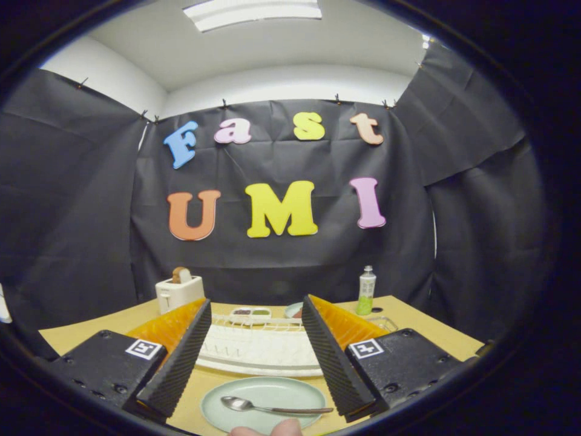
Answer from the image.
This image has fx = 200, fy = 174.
**Question:** Could you tell me how far apart the surface at [274, 234] and the surface at [244, 143] really are? Report lengths in centimeters. Reply in plain English.
**Answer:** Close to 60.8cm.

**Question:** Compared with the surface at [231, 109], is the surface at [267, 272] farther from the camera?
**Answer:** No.

**Question:** distance camera the surface at [315, 207]
Report lengths in centimeters. Reply in plain English.
**Answer:** Around 97.3cm.

**Question:** please estimate depth for the surface at [255, 184]
Report lengths in centimeters. Reply in plain English.
**Answer:** 98.5cm from the camera.

**Question:** i need the depth for the surface at [210, 142]
Report lengths in centimeters. Reply in plain English.
**Answer:** Roughly 101.5cm.

**Question:** What's the distance to the surface at [244, 143] from the camera position? Report lengths in centimeters. Reply in plain English.
**Answer:** Somewhere near 102.0cm.

